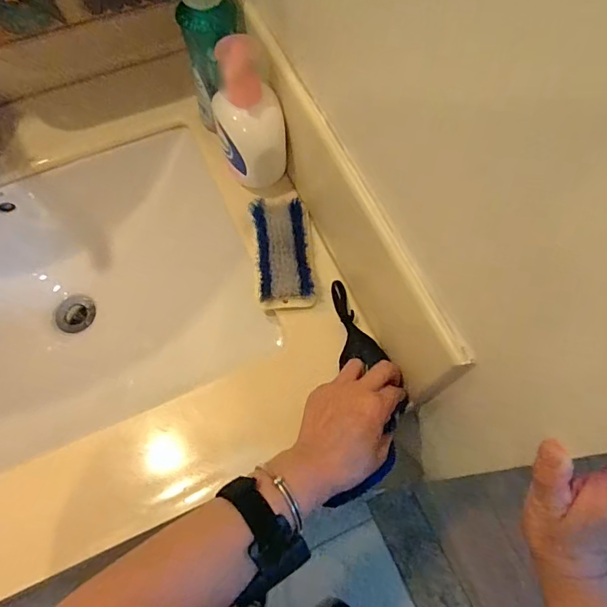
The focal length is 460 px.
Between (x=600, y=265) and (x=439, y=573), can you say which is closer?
(x=600, y=265)

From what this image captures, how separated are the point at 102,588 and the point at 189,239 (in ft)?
1.800

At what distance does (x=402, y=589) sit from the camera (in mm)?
1174

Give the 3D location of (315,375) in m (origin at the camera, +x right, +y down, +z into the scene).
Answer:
(0.013, 0.079, 0.511)

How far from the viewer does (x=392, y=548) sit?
1204mm

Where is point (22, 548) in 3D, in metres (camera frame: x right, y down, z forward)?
(-0.266, 0.233, 0.440)

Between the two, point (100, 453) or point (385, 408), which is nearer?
point (385, 408)

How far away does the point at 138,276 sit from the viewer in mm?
771

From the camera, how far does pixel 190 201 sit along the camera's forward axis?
0.723 m

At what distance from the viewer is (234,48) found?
1.462ft

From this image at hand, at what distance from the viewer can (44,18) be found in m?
0.474

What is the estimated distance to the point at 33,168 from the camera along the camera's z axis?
24.75 inches

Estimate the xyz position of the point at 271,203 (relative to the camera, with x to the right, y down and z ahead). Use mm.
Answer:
(-39, -120, 556)

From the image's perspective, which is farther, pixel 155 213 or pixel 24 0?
pixel 155 213

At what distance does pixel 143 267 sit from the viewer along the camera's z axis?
0.766 metres

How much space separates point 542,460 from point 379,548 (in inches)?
41.93

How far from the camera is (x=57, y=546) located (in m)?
0.441

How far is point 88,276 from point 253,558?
569 millimetres

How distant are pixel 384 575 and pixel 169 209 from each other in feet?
3.423

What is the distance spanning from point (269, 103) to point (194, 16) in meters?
0.122

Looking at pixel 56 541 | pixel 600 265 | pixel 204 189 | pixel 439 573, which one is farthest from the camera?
pixel 439 573

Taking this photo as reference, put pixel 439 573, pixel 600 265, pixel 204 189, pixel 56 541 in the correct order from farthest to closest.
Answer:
pixel 439 573 → pixel 204 189 → pixel 56 541 → pixel 600 265

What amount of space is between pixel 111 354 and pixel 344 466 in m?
0.533
